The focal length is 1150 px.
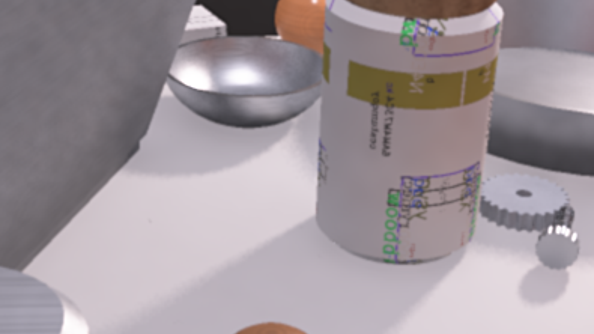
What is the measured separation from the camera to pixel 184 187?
57.0 cm

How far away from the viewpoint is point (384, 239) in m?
0.50

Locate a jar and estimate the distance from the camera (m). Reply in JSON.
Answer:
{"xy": [406, 98], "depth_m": 0.469}

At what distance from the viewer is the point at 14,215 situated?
0.44 m

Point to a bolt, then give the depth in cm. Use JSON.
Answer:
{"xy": [558, 241], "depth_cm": 50.3}

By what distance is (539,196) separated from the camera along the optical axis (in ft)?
1.82

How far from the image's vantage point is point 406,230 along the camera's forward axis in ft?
1.62

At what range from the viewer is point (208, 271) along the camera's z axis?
499 mm
